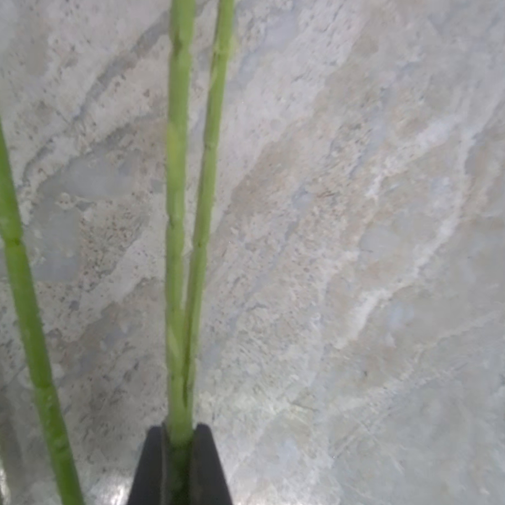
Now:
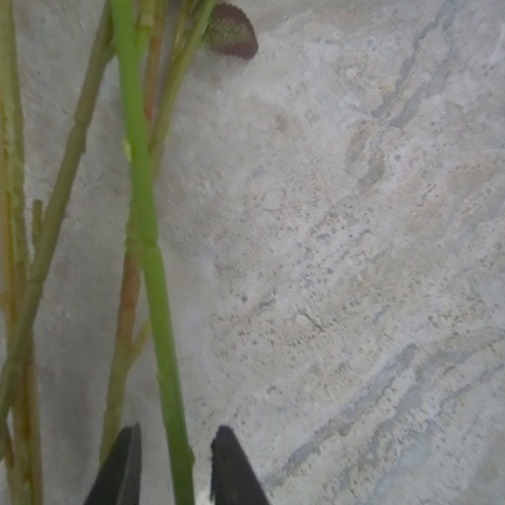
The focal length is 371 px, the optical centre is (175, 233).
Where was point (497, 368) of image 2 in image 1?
out of view
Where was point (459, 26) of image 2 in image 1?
out of view
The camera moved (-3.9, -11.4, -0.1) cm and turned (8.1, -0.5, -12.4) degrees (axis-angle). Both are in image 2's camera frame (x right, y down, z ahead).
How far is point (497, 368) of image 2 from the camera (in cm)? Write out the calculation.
Match in image 1: out of view, so can't triangulate
Depth ~ 14.9 cm
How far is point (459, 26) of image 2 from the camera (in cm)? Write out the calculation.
Match in image 1: out of view, so can't triangulate
Depth ~ 16.5 cm
